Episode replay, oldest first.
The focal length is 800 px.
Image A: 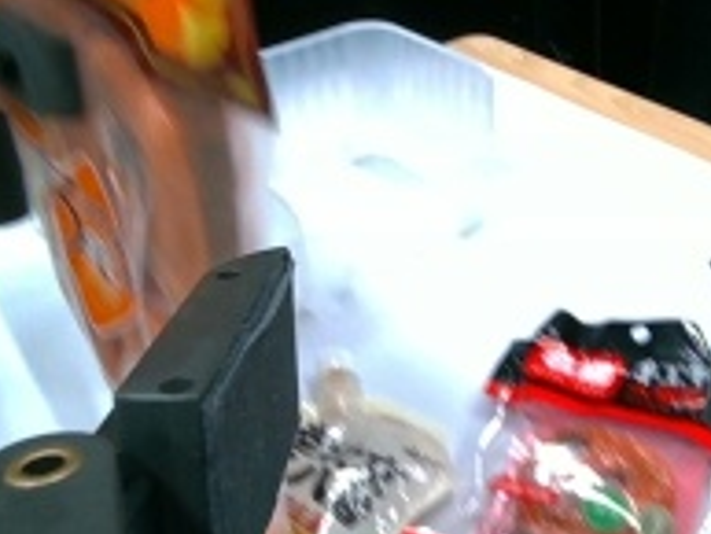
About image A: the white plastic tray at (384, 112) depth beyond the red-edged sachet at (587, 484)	25 cm
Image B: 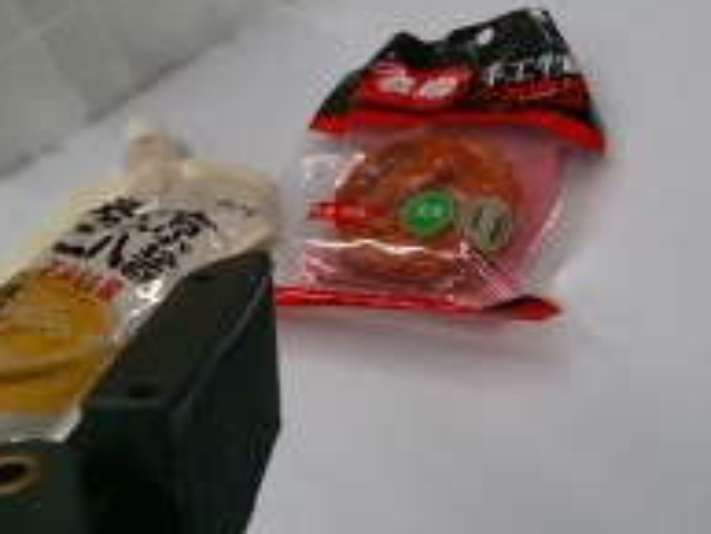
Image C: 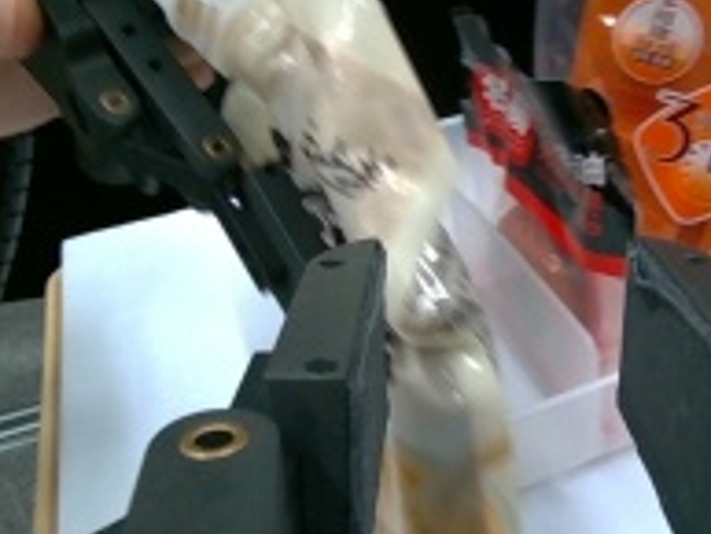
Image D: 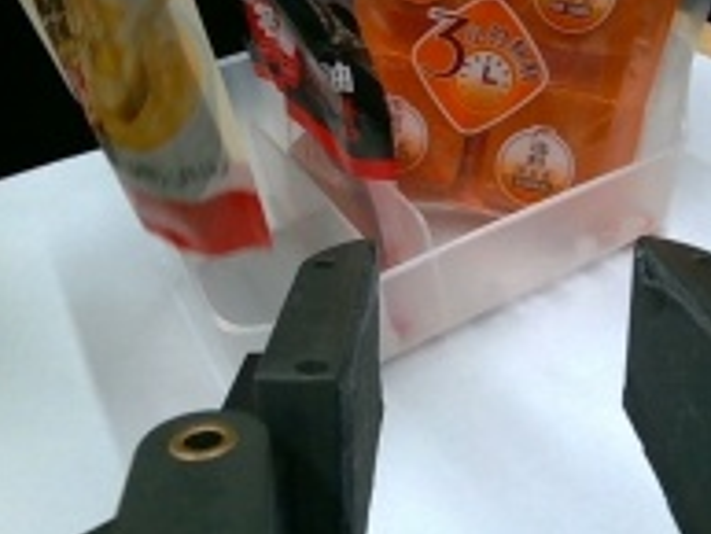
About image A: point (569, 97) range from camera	64 cm
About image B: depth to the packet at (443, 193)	25 cm
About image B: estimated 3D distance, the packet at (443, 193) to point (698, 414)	10 cm
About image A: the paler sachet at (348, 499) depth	32 cm
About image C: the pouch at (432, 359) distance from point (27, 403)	142 cm
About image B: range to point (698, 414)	20 cm
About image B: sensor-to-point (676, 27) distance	32 cm
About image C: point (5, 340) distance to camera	159 cm
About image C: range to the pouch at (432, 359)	14 cm
